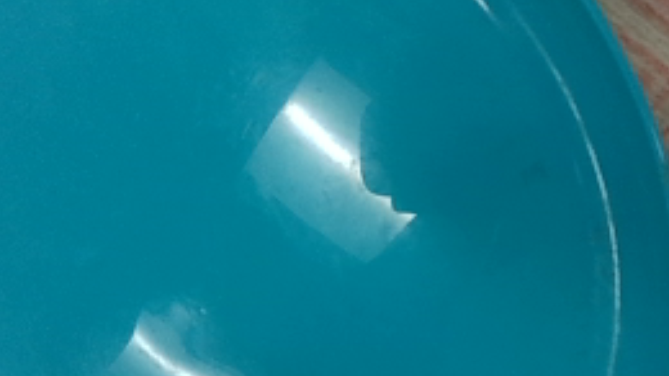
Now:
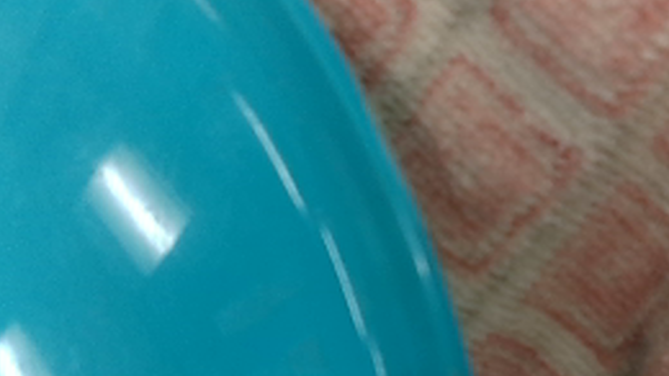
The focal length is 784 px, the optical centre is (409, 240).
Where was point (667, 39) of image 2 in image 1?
out of view
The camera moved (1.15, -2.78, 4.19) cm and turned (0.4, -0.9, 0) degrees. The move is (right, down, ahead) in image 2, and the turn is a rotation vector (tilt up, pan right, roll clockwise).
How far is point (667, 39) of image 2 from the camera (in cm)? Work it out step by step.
Same point in image 1: out of view, so can't triangulate
Depth ≈ 7.8 cm
